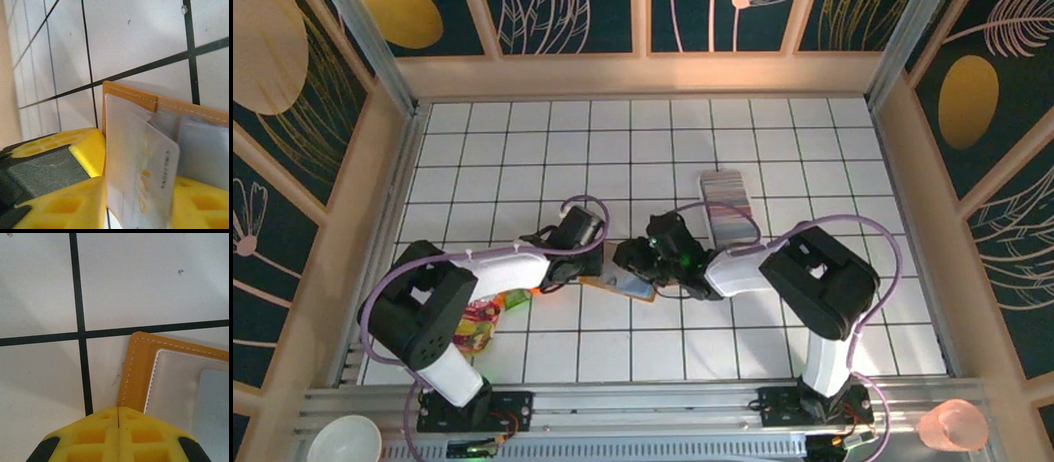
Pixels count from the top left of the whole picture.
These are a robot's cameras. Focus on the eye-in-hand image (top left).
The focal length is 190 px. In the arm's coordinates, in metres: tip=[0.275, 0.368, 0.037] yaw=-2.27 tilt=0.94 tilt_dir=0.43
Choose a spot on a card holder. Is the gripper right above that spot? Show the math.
Card holder: pixel (131, 95)
Where the gripper would land: (167, 173)
Gap right in the picture ≈ -0.027 m
Gap up in the picture ≈ 0.045 m
Picture right, in the arm's axes = (cos(yaw), sin(yaw)) = (cos(-2.27), sin(-2.27)) = (-0.644, -0.765)
Picture up, in the arm's axes = (-sin(yaw), cos(yaw)) = (0.765, -0.644)
Move = gap right × picture right + gap up × picture up = -0.027 × (-0.644, -0.765) + 0.045 × (0.765, -0.644) = (0.052, -0.008) m
Goal = tip + move = (0.275, 0.368) + (0.052, -0.008) = (0.327, 0.360) m
Length of the move = √(0.052² + (-0.008)²) = 0.053 m
Lined up (within 0.02 m)? 0.053 ≥ 0.02, so no
